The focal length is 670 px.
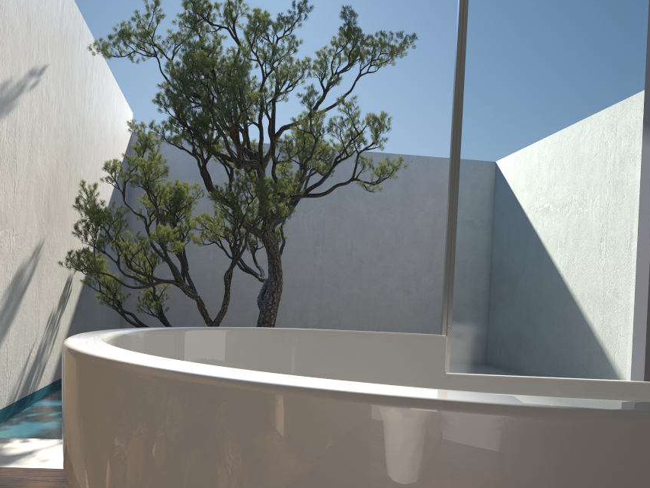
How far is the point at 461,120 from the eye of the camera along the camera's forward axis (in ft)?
10.1

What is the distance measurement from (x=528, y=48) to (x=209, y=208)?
6.07 m

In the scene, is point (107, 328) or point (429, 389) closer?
point (429, 389)

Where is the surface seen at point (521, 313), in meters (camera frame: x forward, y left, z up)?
(3.07, -0.89, -0.32)

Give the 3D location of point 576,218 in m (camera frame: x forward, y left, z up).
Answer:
(3.14, -1.15, 0.11)

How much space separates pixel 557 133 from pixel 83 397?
2.94m

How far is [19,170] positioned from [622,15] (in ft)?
11.3

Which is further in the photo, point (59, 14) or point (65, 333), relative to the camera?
point (65, 333)

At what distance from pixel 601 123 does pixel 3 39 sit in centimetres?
317

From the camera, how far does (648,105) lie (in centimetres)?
317

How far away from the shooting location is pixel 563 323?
10.2 ft

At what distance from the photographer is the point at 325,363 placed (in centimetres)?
123

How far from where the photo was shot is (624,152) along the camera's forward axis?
3201 mm

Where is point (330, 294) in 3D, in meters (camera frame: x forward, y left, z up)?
(8.87, -0.07, -0.67)

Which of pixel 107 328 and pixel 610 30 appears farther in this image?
pixel 107 328

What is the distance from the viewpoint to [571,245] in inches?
123

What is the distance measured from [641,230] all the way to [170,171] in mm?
6579

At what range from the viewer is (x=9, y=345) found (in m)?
4.07

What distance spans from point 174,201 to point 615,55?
410cm

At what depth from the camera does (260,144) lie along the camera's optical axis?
534cm

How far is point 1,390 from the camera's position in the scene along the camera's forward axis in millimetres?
3938

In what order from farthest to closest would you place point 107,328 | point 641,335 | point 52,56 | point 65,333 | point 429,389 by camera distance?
point 107,328
point 65,333
point 52,56
point 641,335
point 429,389

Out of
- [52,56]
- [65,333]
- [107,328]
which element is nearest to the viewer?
[52,56]
